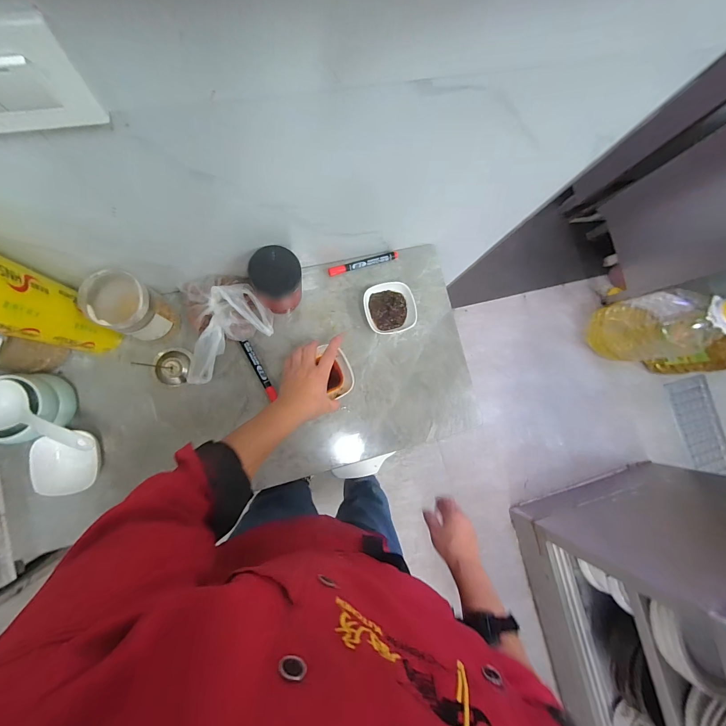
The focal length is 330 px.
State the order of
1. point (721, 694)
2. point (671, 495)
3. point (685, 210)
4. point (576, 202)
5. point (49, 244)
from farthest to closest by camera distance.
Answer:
1. point (576, 202)
2. point (671, 495)
3. point (685, 210)
4. point (721, 694)
5. point (49, 244)

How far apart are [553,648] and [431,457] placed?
903 mm

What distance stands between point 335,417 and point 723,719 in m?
1.236

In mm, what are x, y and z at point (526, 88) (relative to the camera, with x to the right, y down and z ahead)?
(244, -412, 514)

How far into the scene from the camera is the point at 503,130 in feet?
1.858

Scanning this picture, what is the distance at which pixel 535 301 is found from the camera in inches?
63.78

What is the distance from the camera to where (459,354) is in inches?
27.16

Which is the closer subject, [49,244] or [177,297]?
[49,244]

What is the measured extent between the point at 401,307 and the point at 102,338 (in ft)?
1.723

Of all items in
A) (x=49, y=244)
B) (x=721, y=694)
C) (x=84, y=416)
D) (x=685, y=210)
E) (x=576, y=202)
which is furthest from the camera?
(x=576, y=202)

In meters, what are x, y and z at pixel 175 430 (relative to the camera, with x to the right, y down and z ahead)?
(-0.337, 0.121, 0.582)

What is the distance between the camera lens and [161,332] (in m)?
0.548

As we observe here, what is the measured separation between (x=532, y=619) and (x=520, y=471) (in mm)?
610

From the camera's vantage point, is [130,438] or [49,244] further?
[130,438]

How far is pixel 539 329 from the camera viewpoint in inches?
63.84

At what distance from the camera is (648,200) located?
4.258ft

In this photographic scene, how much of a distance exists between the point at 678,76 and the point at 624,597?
131.9 centimetres

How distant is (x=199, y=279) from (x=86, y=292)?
172 mm

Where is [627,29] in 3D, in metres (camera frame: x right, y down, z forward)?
(0.323, -0.408, 0.424)

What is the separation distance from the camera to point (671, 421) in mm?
1690

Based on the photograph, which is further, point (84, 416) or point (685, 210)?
point (685, 210)

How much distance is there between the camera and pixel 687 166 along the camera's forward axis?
3.814 ft

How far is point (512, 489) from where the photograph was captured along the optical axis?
58.00 inches
